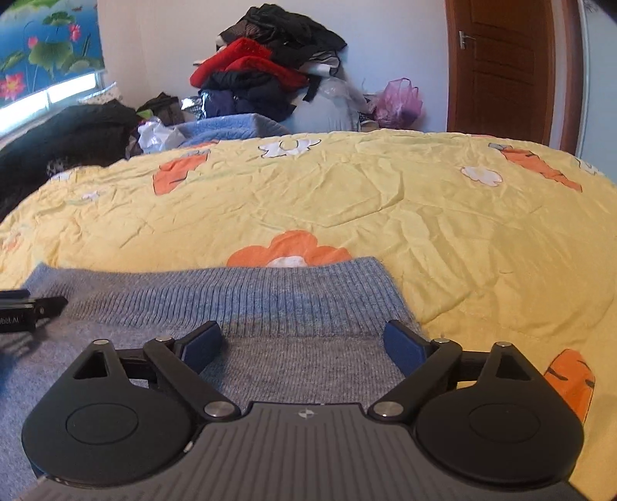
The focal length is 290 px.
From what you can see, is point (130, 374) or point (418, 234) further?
point (418, 234)

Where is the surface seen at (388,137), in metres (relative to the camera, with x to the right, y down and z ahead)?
(0.141, -0.204, 0.441)

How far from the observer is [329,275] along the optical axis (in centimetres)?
18.6

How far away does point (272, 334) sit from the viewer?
0.504ft

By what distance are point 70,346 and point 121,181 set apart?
0.389m

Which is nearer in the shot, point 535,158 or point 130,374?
point 130,374

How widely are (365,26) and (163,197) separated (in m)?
2.026

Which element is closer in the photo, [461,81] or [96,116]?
[96,116]

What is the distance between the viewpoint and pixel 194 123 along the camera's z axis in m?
0.742

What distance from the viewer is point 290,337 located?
15.0 centimetres

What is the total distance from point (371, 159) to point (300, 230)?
0.182 metres

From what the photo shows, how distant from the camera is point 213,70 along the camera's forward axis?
1343 mm

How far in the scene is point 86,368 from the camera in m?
0.061

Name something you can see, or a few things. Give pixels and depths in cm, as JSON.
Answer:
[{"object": "pink bag", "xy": [397, 102], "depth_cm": 153.9}]

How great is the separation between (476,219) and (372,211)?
99 millimetres

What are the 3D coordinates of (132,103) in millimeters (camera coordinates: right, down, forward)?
(-1608, -1440, 2031)

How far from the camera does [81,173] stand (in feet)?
1.689

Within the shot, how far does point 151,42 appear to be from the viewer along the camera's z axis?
186.5 cm
